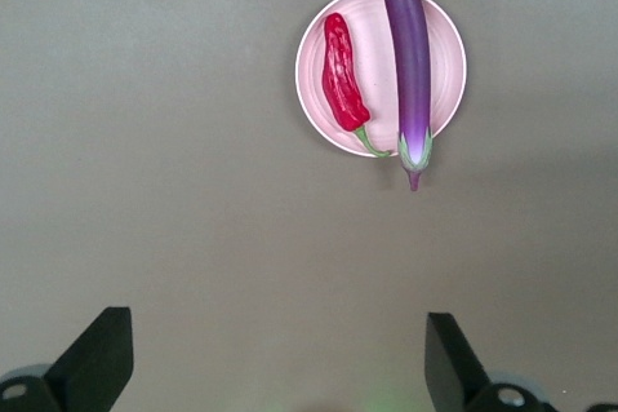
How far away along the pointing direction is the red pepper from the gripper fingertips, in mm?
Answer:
Still 429 mm.
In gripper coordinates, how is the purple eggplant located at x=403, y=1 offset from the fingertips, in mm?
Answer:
106 mm right, 188 mm up and 378 mm forward in the gripper frame.
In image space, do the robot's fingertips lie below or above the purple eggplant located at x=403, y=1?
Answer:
In the photo, the robot's fingertips are below the purple eggplant located at x=403, y=1.
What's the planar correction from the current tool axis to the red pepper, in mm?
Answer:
It needs 57 mm right and 70 mm up.
